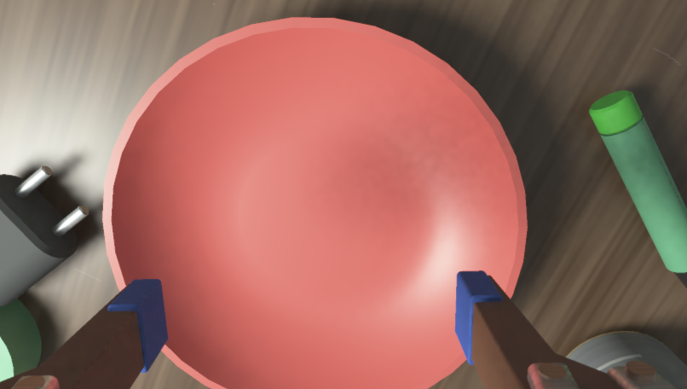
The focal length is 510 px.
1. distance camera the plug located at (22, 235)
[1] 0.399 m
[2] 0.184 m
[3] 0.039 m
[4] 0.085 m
[2] 0.184 m
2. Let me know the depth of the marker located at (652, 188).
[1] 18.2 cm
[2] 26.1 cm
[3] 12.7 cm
[1] 18.2 cm
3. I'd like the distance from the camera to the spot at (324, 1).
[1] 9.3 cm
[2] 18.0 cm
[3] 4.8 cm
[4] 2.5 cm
[2] 18.0 cm
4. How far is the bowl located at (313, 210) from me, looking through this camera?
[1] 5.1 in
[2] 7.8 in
[2] 7.8 in
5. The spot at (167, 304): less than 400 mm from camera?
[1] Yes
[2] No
[1] Yes
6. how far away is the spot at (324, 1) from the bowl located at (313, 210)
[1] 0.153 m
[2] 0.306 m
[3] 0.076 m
[3] 0.076 m
